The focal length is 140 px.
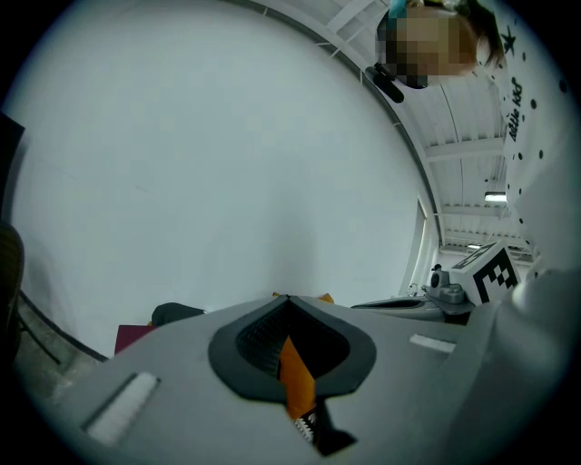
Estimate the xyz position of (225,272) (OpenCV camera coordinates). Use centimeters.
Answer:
(-24.4, 15.9, 48.0)

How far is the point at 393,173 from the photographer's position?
3.475 ft

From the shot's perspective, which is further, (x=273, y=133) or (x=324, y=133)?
(x=324, y=133)

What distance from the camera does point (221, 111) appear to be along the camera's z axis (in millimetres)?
415

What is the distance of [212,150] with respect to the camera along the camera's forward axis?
42.4cm

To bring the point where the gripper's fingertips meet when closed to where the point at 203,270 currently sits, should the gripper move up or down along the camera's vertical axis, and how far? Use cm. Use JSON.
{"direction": "down", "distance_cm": 8.9}

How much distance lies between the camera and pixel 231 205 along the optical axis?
0.48 metres

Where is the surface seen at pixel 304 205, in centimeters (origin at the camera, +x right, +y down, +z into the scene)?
(6.7, -11.8, 62.6)

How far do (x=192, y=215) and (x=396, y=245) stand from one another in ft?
5.21

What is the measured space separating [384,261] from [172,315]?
4.681ft

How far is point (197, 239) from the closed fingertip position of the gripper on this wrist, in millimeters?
459

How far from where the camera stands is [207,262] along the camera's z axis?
0.45 metres

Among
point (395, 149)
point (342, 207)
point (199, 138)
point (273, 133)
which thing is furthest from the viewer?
point (395, 149)

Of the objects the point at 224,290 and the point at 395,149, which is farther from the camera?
the point at 395,149

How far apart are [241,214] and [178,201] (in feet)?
0.76

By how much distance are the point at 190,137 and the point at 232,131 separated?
0.541 ft

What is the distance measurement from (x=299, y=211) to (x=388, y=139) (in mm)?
1304

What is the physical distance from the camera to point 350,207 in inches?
30.65

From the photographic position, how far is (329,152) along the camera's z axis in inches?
26.79

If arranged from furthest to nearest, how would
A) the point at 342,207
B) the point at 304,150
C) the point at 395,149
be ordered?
the point at 395,149 → the point at 342,207 → the point at 304,150

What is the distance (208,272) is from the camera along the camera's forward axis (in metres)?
0.45

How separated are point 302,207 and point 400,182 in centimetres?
127.5

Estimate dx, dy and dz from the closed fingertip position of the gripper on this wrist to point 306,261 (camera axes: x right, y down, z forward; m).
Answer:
(0.071, 0.092, 0.542)

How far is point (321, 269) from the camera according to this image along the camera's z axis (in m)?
0.70

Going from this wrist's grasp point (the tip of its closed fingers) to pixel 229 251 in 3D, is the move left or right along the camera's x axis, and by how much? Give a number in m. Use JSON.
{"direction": "left", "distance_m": 0.234}

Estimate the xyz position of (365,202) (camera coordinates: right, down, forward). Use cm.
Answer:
(50.7, -19.0, 84.7)

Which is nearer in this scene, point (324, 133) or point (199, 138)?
point (199, 138)
